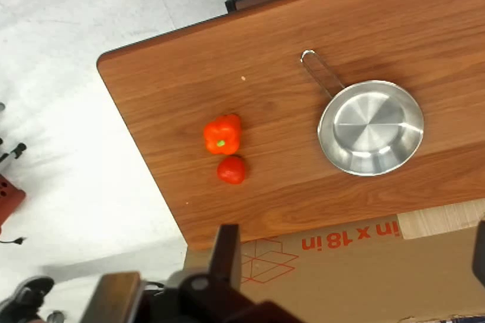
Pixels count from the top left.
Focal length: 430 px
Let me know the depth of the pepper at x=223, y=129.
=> 54.7 cm, roughly.
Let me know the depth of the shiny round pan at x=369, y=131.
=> 58.9 cm, roughly.
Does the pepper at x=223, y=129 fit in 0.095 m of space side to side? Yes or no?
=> Yes
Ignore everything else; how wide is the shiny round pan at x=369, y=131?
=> 13.5 cm or so.
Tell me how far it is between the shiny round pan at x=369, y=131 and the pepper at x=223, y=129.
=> roughly 19.8 cm
